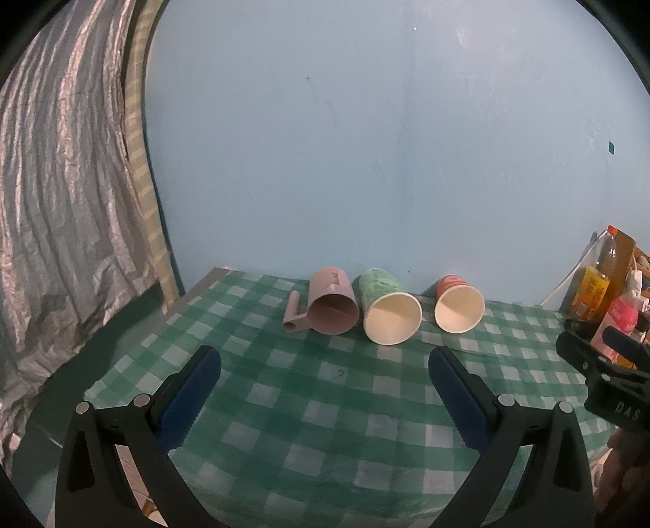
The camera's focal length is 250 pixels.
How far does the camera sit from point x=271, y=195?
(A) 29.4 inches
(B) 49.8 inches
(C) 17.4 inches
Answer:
(C) 17.4 inches
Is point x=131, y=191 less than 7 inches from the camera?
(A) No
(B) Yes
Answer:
(A) No
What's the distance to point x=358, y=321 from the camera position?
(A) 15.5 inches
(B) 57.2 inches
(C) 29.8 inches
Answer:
(A) 15.5 inches
